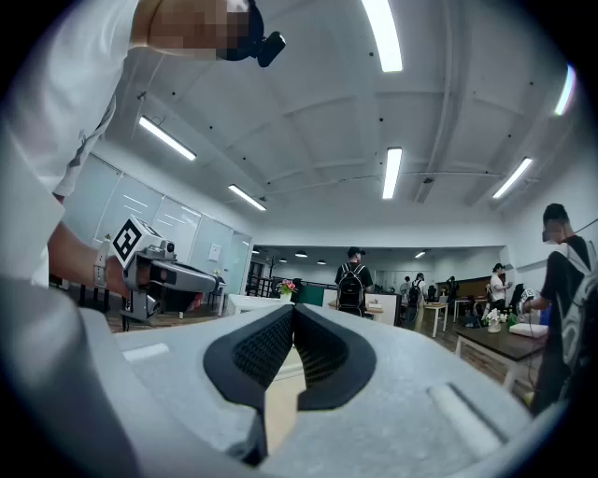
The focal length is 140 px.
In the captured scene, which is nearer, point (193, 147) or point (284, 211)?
point (193, 147)

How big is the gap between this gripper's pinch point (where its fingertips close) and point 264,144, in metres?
3.46

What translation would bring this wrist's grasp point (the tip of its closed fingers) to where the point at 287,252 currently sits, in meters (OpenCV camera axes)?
(-0.326, 0.547, 5.204)

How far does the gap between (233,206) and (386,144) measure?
4.43m

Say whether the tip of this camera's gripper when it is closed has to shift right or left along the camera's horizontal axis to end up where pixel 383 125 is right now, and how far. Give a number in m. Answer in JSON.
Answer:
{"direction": "right", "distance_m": 1.488}

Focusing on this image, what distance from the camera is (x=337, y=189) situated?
379.6 cm

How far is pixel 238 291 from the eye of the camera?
15.010 feet

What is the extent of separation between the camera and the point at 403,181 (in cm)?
276.6

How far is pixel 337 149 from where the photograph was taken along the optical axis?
260.1 cm

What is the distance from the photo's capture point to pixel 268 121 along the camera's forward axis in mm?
2228

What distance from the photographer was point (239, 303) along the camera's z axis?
1.998 feet

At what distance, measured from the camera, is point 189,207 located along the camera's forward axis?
3.17 meters

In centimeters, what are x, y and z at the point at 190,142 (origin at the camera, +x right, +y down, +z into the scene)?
(-252.6, -225.7, 252.6)

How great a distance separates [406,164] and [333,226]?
7.837 feet

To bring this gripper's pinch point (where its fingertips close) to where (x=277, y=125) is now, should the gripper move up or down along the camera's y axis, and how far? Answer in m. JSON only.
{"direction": "up", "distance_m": 2.189}

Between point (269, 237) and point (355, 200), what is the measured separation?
304.7 cm

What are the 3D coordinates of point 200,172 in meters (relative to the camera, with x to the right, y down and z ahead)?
(-2.692, -1.820, 3.338)

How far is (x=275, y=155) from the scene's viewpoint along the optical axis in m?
3.06

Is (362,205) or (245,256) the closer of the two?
(362,205)

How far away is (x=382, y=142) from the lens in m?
2.11

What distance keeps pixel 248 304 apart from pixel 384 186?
2672 mm

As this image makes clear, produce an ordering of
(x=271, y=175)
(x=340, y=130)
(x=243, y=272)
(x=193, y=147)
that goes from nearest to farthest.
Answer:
(x=340, y=130) → (x=193, y=147) → (x=271, y=175) → (x=243, y=272)

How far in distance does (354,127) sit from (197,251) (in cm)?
454.0

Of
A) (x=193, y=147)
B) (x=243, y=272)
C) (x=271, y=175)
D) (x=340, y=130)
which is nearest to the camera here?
(x=340, y=130)

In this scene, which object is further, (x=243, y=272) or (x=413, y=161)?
(x=243, y=272)

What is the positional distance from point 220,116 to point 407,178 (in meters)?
4.28

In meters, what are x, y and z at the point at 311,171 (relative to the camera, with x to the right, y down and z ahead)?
(0.395, -1.669, 3.398)
